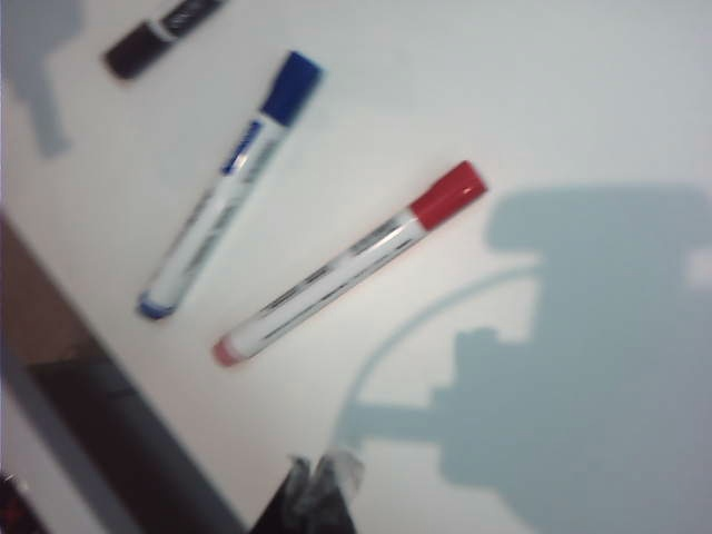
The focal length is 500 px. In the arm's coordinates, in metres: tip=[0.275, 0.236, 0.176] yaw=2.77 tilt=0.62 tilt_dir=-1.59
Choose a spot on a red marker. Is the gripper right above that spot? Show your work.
Red marker: pixel (350, 264)
Spot straight below the gripper: (420, 354)
Offset right in the picture ~ -0.033 m
Offset up in the picture ~ 0.041 m
Picture right, in the arm's axes = (cos(yaw), sin(yaw)) = (cos(2.77), sin(2.77)) = (-0.932, 0.363)
Picture up, in the arm's axes = (-sin(yaw), cos(yaw)) = (-0.363, -0.932)
Move = offset right * picture right + offset up * picture up = -0.033 * (-0.932, 0.363) + 0.041 * (-0.363, -0.932) = (0.016, -0.050) m
New position = tip + move = (0.275, 0.236) + (0.016, -0.050) = (0.291, 0.186) m
Distance to move = sqrt(0.016**2 + (-0.050)**2) = 0.052 m
Lined up (within 0.02 m)? 0.052 >= 0.02, so no
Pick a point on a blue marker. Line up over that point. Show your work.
Blue marker: pixel (229, 183)
Spot straight below the gripper: (420, 354)
Offset right in the picture ~ -0.091 m
Offset up in the picture ~ 0.078 m
Picture right, in the arm's axes = (cos(yaw), sin(yaw)) = (cos(2.77), sin(2.77)) = (-0.932, 0.363)
Picture up, in the arm's axes = (-sin(yaw), cos(yaw)) = (-0.363, -0.932)
Move = offset right * picture right + offset up * picture up = -0.091 * (-0.932, 0.363) + 0.078 * (-0.363, -0.932) = (0.056, -0.106) m
New position = tip + move = (0.275, 0.236) + (0.056, -0.106) = (0.331, 0.130) m
Distance to move = sqrt(0.056**2 + (-0.106)**2) = 0.120 m
Lined up before moving (within 0.02 m)? 0.120 >= 0.02, so no
